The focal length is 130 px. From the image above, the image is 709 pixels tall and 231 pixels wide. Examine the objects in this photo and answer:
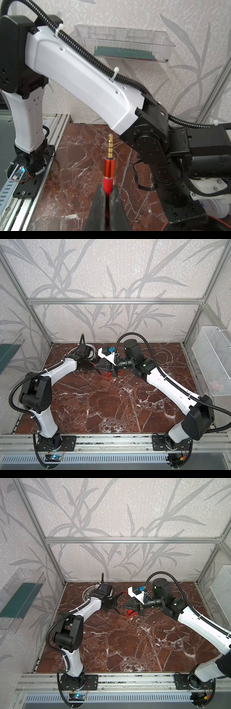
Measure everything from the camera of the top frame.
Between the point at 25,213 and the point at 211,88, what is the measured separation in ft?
2.891

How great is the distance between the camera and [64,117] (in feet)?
2.299

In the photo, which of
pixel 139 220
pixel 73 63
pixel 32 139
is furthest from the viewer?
pixel 139 220

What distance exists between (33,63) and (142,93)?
167 mm

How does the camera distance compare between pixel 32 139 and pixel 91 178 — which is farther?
pixel 91 178

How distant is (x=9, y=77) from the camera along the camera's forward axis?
0.607 feet

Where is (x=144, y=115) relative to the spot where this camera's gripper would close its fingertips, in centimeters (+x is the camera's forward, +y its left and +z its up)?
(8.9, -4.8, 5.0)

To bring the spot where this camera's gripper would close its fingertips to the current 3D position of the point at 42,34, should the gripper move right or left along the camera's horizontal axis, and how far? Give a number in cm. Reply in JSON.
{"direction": "left", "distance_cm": 8.7}

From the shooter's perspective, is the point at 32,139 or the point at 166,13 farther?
the point at 166,13

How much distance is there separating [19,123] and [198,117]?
32.54 inches

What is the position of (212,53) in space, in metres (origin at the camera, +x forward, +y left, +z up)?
(0.581, -0.402, 0.242)

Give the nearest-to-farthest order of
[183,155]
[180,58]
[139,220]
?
[183,155]
[139,220]
[180,58]

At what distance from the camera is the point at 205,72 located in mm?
626

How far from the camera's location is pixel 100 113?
0.194m

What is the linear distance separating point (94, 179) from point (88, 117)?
356 mm

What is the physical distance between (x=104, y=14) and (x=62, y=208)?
2.074 feet

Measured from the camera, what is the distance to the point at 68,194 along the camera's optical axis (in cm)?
41.2

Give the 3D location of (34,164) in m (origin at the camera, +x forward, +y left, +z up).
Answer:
(0.408, 0.268, -0.150)

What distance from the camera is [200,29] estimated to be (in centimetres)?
52.9

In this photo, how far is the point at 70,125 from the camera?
2.162 ft

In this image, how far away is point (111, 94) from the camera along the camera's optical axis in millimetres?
178

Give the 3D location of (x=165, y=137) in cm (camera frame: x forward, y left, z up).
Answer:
(19.1, -6.9, -3.0)

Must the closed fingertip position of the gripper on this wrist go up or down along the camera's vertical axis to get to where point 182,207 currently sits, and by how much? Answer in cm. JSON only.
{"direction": "down", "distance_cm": 10.9}

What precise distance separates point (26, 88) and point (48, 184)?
349mm

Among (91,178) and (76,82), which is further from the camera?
(91,178)

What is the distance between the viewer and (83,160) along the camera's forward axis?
513 millimetres

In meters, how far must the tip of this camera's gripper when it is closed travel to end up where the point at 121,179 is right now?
0.409
